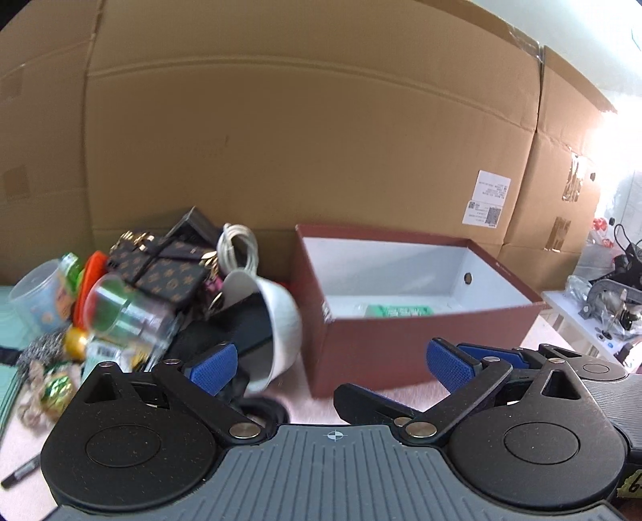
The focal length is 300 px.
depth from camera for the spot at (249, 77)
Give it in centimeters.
28.7cm
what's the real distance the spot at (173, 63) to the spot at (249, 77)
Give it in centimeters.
10.1cm
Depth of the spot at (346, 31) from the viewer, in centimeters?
27.5cm
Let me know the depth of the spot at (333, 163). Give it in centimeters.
36.1cm
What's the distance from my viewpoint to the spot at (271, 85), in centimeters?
29.8cm
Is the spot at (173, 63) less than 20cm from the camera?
No
